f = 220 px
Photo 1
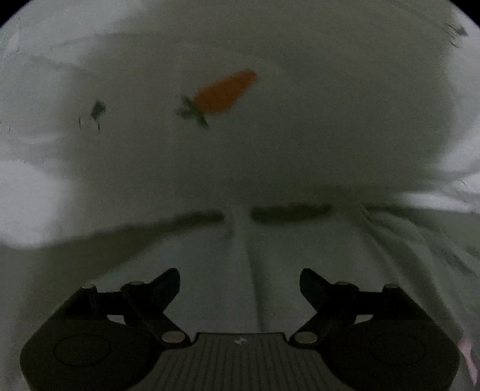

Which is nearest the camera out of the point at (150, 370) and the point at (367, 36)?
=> point at (150, 370)
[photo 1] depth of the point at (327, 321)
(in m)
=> 0.065
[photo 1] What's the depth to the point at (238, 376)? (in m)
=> 0.044
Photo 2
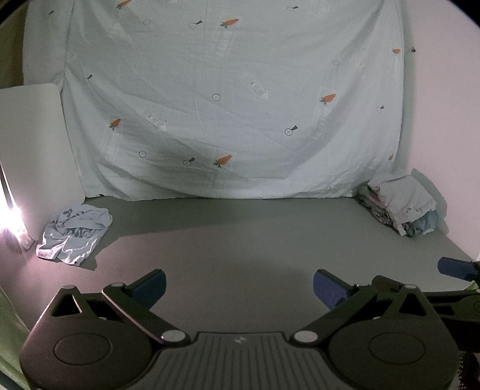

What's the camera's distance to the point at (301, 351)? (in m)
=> 0.051
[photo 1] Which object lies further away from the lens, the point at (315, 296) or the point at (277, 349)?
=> point at (315, 296)
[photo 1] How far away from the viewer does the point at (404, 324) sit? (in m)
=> 0.051
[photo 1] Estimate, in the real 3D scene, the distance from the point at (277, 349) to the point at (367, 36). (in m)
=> 0.231
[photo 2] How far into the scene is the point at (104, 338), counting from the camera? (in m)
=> 0.050
